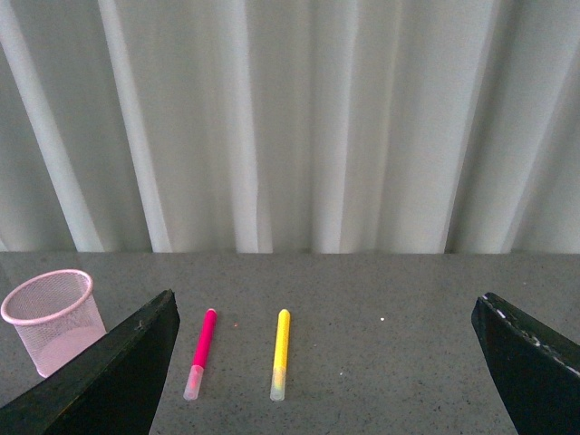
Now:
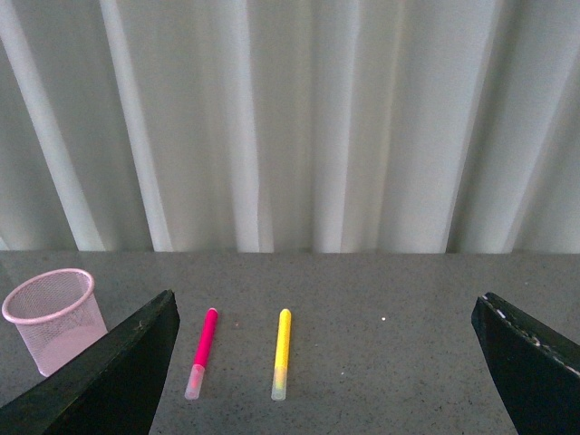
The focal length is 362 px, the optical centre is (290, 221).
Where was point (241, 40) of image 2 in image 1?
[239, 41]
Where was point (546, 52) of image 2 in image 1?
[544, 52]
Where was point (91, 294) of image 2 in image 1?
[90, 294]
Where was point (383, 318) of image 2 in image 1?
[382, 318]
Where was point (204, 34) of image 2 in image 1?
[202, 36]
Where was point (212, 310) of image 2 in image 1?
[211, 310]
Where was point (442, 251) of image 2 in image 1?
[441, 251]
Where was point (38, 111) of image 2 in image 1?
[37, 112]
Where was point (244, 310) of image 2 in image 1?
[243, 310]
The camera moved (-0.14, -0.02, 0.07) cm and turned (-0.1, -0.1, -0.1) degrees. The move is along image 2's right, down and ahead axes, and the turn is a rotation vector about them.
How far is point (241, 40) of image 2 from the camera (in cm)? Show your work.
Match in image 1: (239, 41)
Lens distortion: small
Without the rotation = (239, 41) rotated by (0.1, 0.1, 0.1) degrees = (240, 40)
Disparity in x = 240 - 241 = -1 px, too small to triangulate
Estimated depth ≈ 47.0 cm
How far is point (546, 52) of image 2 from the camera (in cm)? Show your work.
Match in image 1: (544, 52)
Lens distortion: small
Without the rotation = (544, 52) rotated by (0.1, 0.1, 0.1) degrees = (545, 51)
Disparity in x = 545 - 546 = -1 px, too small to triangulate
Estimated depth ≈ 48.5 cm
